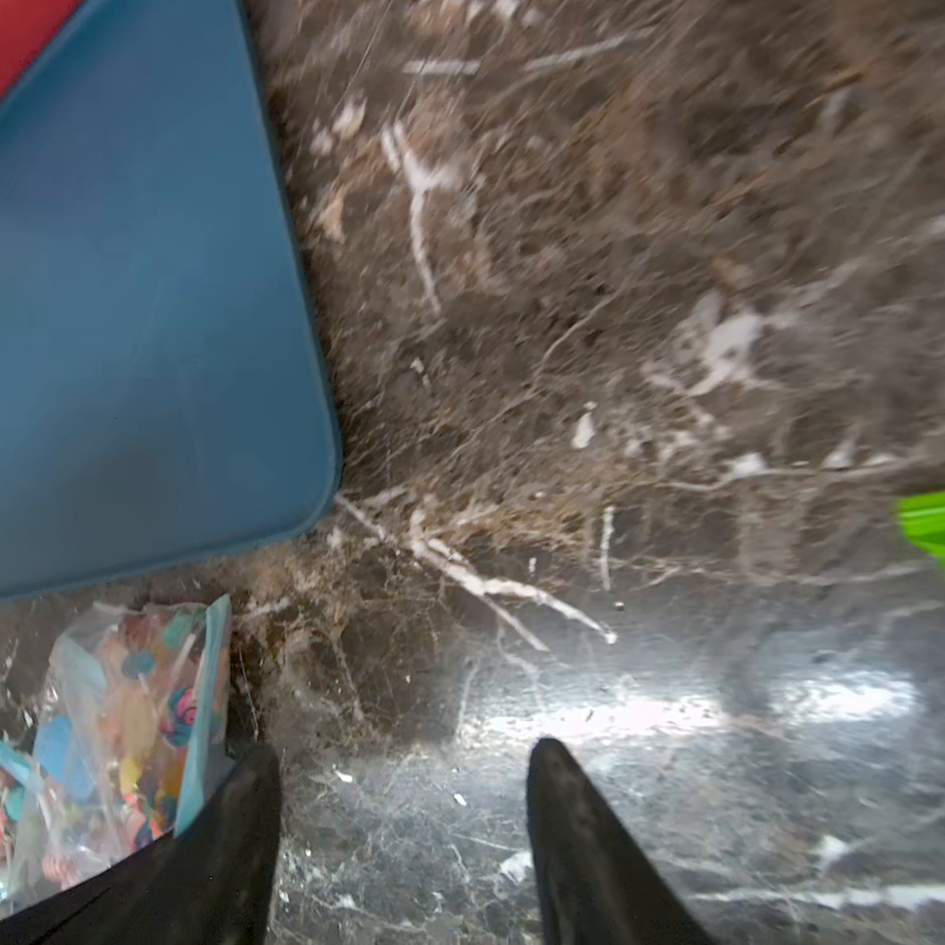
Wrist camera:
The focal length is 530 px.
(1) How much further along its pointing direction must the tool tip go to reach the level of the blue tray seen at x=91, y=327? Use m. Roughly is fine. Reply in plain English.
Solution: Along where the gripper points, the separation between its tips and the blue tray seen at x=91, y=327 is 0.22 m.
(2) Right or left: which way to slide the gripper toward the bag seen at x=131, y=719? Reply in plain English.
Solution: For alignment with the bag seen at x=131, y=719, the direction of travel is left.
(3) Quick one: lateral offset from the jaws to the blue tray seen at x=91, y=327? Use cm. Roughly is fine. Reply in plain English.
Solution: Centering the tool tip on the blue tray seen at x=91, y=327 calls for a sideways translation of 17 cm to the left.
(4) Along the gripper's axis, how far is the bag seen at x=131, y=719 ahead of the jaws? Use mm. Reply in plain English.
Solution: The remaining forward travel before the fingers are even with the bag seen at x=131, y=719 is 137 mm.
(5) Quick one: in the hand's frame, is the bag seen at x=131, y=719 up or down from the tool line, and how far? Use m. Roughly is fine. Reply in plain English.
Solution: In gripper coordinates, the vertical correction needed to align with the bag seen at x=131, y=719 is 0.15 m down.
